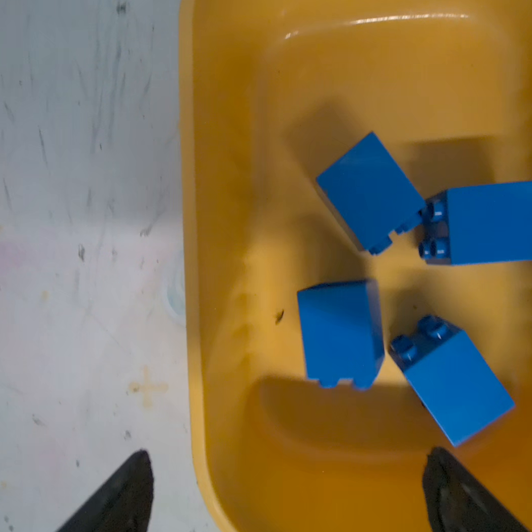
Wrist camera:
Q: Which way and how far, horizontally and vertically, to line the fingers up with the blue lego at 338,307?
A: Translate 2.4 cm to the right and 0.3 cm up.
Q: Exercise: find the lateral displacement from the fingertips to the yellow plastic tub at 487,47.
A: 10.3 cm to the right or so.
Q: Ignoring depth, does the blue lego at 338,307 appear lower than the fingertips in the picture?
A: No.
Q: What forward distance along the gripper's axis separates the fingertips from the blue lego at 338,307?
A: About 6.7 cm, forward only.
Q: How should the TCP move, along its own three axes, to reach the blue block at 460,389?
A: In the end effector's own frame, reaching the blue block at 460,389 takes a move of 7.7 cm to the right, 2.4 cm down and 4.8 cm forward.
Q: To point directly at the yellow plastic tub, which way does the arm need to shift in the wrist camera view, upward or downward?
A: Up, toward the yellow plastic tub.
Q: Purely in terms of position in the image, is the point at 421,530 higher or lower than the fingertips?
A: The point at 421,530 is lower in the image.
